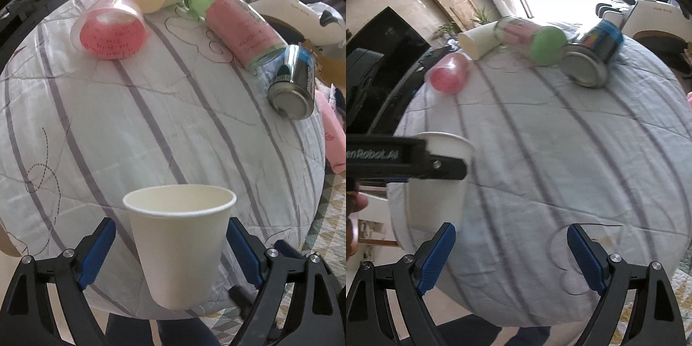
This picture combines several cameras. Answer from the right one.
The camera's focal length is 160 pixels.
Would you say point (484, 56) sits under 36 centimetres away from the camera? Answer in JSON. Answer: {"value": true}
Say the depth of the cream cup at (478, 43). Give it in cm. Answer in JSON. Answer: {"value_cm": 22.0}
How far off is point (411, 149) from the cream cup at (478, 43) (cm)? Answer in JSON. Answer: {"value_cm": 26.5}
